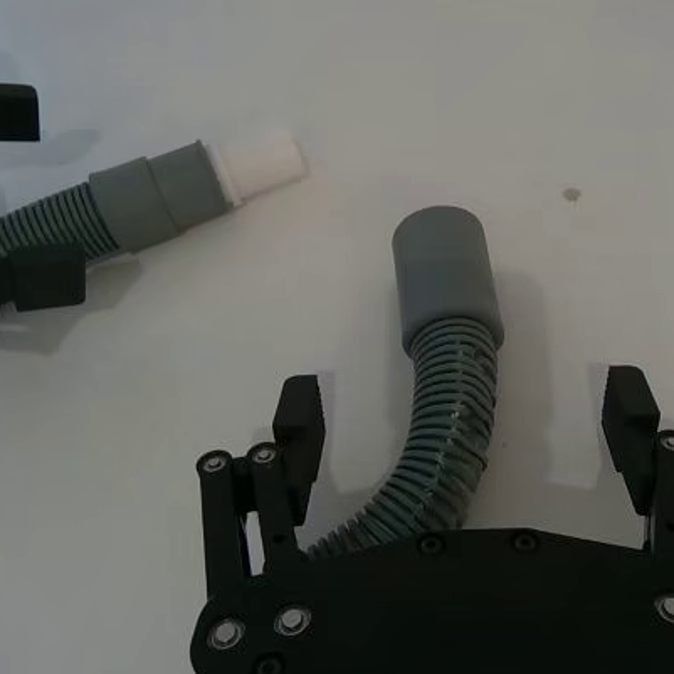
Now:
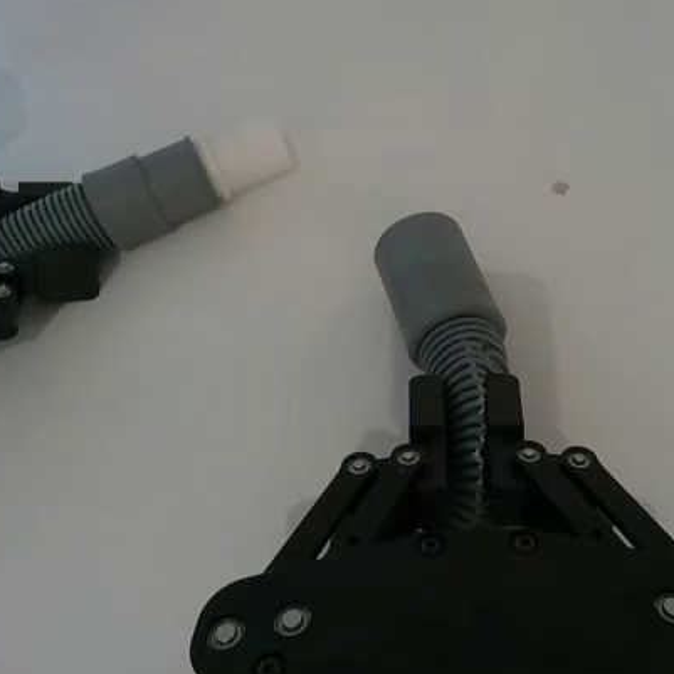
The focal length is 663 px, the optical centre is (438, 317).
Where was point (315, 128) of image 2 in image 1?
[324, 132]
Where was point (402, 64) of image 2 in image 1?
[412, 70]
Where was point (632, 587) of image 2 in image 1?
on the gripper
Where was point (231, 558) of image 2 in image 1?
hidden
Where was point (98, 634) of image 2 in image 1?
[102, 641]
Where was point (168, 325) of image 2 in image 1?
[176, 328]
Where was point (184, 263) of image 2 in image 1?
[191, 265]
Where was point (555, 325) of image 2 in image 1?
[567, 331]
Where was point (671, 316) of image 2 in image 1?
out of view
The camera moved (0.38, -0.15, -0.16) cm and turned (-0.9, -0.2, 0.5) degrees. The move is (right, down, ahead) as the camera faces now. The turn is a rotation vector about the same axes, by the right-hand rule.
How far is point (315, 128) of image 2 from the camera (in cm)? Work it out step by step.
Match in image 1: (324, 132)
Lens distortion: small
Corrected for the turn = (324, 132) rotated by (0.9, 0.2, -0.5) degrees = (324, 122)
Shift in x = 324 - 315 = 9 px, too small to triangulate
Depth by eye ≈ 23.2 cm
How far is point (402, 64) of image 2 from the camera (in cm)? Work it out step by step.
Match in image 1: (412, 70)
Lens distortion: small
Corrected for the turn = (412, 70) rotated by (0.9, 0.2, -0.5) degrees = (412, 58)
Shift in x = 412 - 402 = 10 px
Pixels from centre = 412 - 438 = -26 px
Depth = (focal length · move right - pixels from centre · move ahead) / shift = (663 · 0.38 - (-26) · (-0.16)) / 10 = (251.94 - 4.16) / 10 = 247.78 / 10 = 24.8 cm
